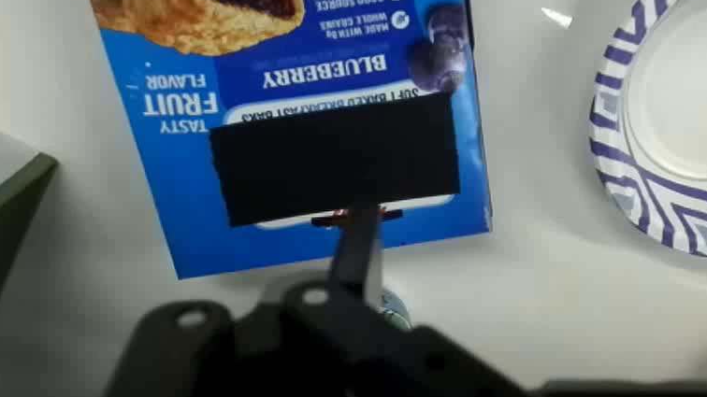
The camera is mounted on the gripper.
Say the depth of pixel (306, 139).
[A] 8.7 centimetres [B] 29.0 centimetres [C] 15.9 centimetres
B
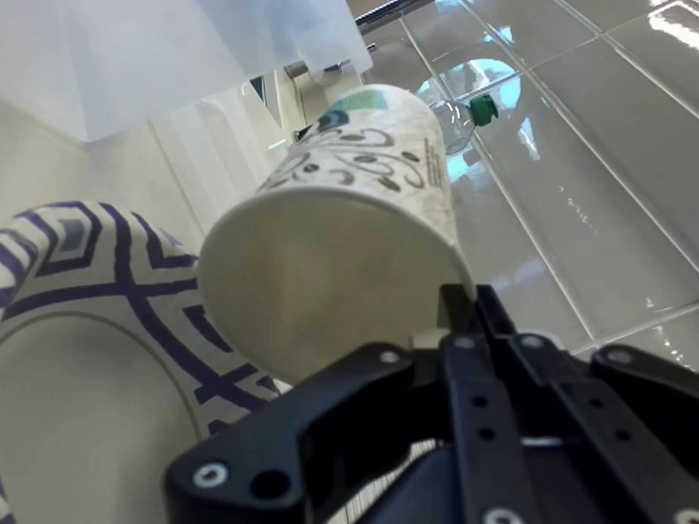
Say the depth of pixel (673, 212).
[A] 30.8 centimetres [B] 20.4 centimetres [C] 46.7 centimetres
C
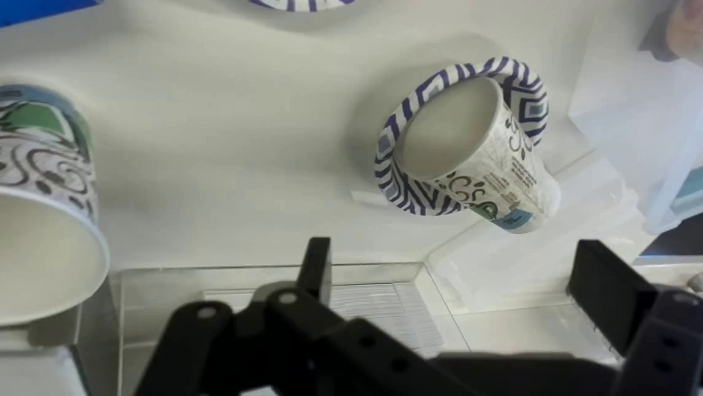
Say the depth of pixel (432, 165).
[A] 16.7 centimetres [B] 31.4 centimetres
B
